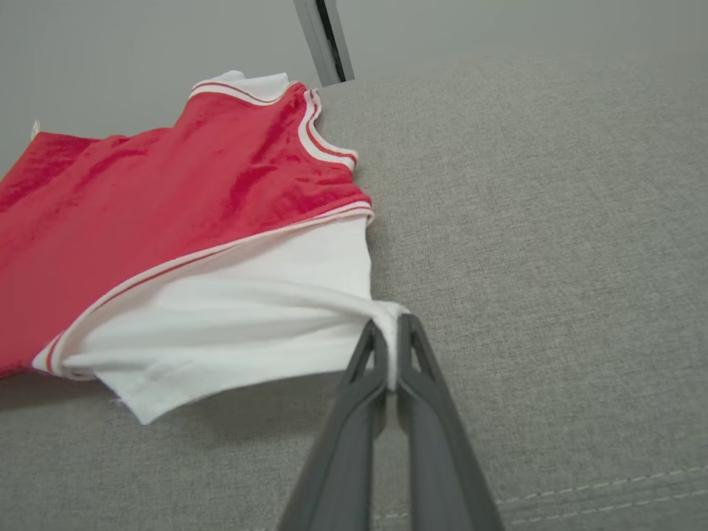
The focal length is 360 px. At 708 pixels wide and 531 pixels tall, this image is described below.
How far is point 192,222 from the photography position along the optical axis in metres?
0.21

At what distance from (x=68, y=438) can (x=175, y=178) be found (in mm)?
162

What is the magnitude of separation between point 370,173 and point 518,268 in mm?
114

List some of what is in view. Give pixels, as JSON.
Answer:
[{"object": "white panel", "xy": [248, 310]}]

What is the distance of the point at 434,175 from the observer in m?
0.21

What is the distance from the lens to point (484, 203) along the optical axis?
0.19m

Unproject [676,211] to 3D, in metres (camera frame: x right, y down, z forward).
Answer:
(0.148, -0.025, 0.153)

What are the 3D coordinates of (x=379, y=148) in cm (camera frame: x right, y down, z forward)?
(1.8, -8.0, 25.1)

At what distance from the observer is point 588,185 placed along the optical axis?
0.18m

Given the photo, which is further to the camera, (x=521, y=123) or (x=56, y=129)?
(x=56, y=129)

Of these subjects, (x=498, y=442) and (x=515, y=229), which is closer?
(x=498, y=442)

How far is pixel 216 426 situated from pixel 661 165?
24.5 cm

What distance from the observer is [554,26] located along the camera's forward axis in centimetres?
58.6

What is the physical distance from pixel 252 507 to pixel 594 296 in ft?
0.49

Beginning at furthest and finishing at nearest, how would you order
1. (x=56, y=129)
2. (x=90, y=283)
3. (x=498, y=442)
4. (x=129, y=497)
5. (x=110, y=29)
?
(x=56, y=129) > (x=110, y=29) > (x=90, y=283) > (x=129, y=497) > (x=498, y=442)

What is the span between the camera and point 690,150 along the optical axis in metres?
0.18

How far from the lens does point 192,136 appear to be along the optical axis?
1.003 feet

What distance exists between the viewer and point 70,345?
151 millimetres
